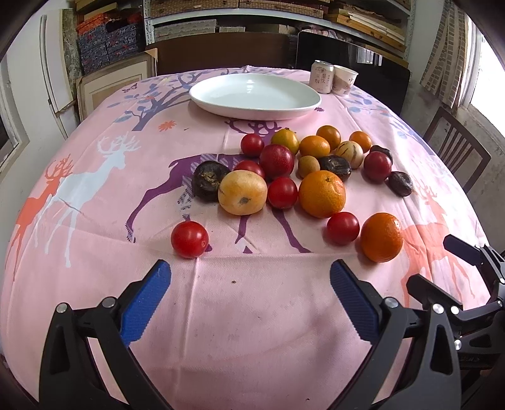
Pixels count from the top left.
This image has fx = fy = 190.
Input: Compute the norm of the vector from the empty white plate at (255, 95) to the pale yellow fruit at (242, 196).
A) 12 in B) 18 in
Output: A) 12 in
Input: Range to the paper cup?
A) 25 in B) 15 in
Output: B) 15 in
Input: What's the range from the camera to the empty white plate?
A) 30 in B) 7 in C) 62 in D) 14 in
Output: D) 14 in
Input: distance from camera to the pale yellow fruit?
A) 3 in B) 6 in
Output: B) 6 in
Input: So how far is the paper cup at (345, 79) from the drink can at (322, 76)?
A) 6 in B) 3 in
Output: B) 3 in
Input: Looking at this photo, what's the depth of the drink can?
A) 24 in B) 16 in
Output: B) 16 in
